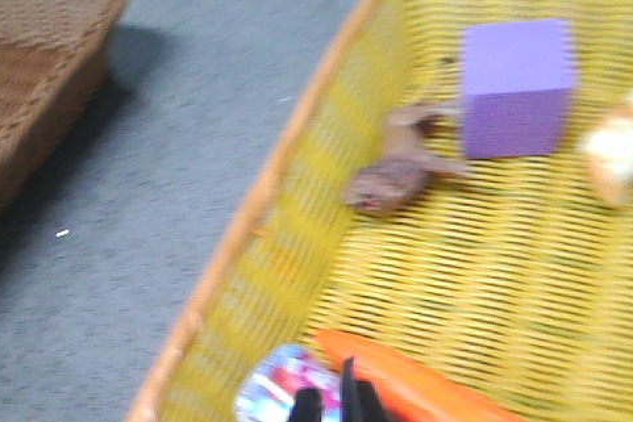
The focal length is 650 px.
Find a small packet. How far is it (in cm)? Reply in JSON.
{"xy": [290, 371], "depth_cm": 30.5}
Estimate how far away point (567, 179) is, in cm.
42.0
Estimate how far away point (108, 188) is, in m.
0.464
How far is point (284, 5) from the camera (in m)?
0.573
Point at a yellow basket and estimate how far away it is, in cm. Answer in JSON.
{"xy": [596, 318], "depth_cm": 36.6}
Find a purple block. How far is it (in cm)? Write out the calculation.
Pixel: (520, 76)
Edge pixels: (513, 22), (522, 153)
Span in pixels = √((522 - 513)² + (153 - 22)²) = 131 px
Actual span ≈ 8.1 cm
Distance from the camera = focal length × actual span / span in pixels = 650 × 8.1 / 131 = 40.2 cm
